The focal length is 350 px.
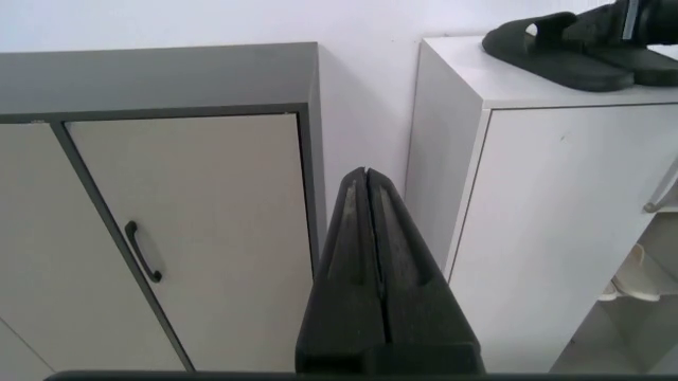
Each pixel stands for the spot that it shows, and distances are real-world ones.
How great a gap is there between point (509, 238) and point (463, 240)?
2.23 inches

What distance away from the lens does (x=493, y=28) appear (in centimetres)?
53.5

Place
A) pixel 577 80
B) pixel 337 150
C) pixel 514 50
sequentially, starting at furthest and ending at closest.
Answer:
pixel 337 150 → pixel 514 50 → pixel 577 80

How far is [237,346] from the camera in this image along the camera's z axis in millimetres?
584

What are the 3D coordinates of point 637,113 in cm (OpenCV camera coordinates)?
(28.7, -7.7, 33.7)

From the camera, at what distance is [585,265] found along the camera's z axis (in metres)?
0.475

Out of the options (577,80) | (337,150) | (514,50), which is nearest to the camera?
(577,80)

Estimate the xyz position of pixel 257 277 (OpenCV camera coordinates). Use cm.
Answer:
(-10.2, 11.0, 47.2)

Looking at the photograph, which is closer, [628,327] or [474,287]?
[474,287]

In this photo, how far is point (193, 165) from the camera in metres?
0.366

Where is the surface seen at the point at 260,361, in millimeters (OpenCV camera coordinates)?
(-129, 287, 615)

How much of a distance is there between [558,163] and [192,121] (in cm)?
37.1

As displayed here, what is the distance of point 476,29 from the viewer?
1.764ft

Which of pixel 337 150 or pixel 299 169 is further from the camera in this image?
pixel 337 150

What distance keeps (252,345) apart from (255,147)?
37.6 cm

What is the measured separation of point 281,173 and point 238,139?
5.4cm

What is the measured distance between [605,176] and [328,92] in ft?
1.311

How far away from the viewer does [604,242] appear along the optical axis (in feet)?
1.476

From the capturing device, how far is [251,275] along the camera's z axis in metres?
0.470

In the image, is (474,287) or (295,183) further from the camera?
(474,287)

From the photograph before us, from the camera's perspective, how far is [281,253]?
0.442 m

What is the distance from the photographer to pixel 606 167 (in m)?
0.376

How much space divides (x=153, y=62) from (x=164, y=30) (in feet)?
0.309
